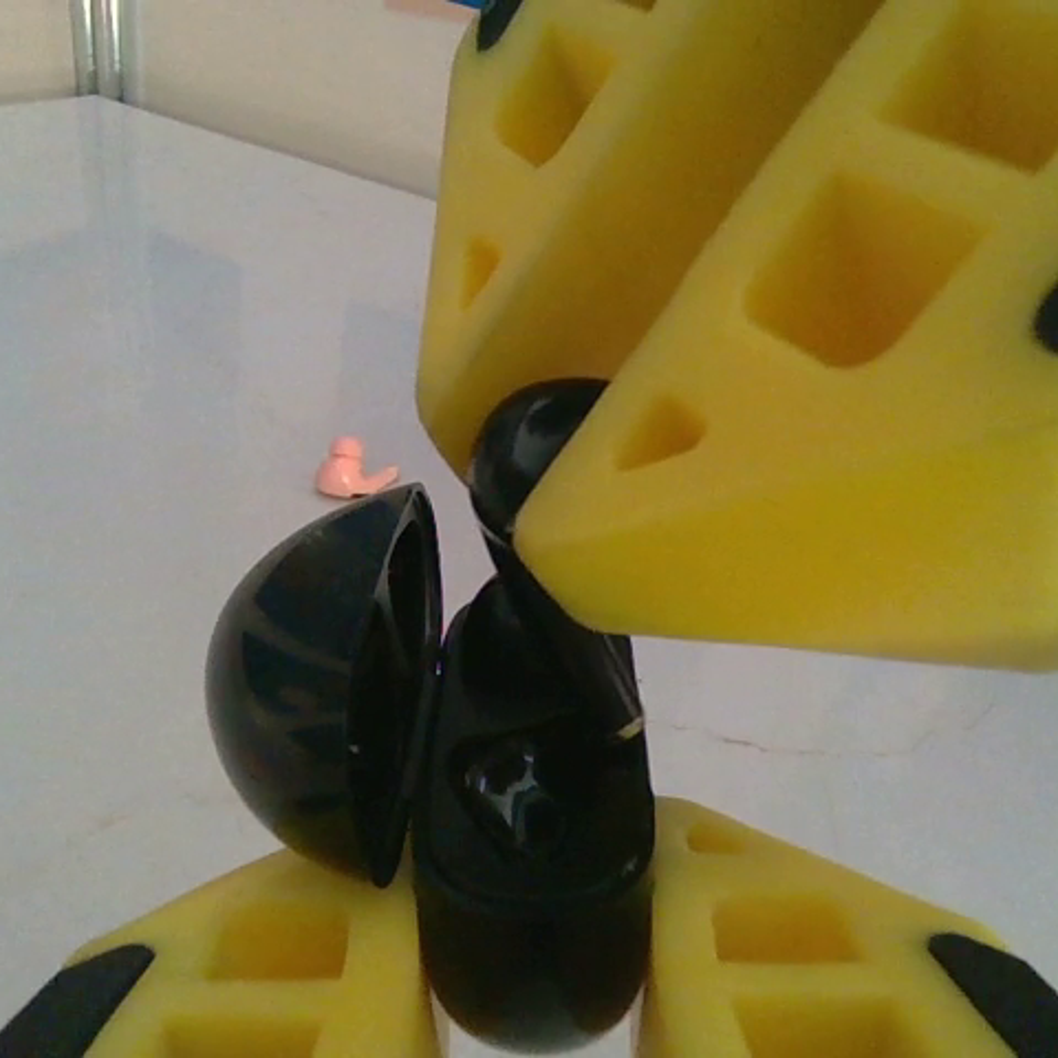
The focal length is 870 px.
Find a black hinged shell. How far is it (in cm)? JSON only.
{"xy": [525, 882], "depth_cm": 6.6}
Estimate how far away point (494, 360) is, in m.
0.068
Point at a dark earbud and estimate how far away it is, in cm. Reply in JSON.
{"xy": [543, 452], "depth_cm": 6.3}
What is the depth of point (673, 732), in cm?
25.1
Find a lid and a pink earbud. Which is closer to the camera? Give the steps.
Lid: pixel (316, 684), depth ≈ 6.8 cm
Pink earbud: pixel (349, 468), depth ≈ 30.5 cm
Depths: 6.8 < 30.5
Closer: lid
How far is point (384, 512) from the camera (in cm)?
8.6
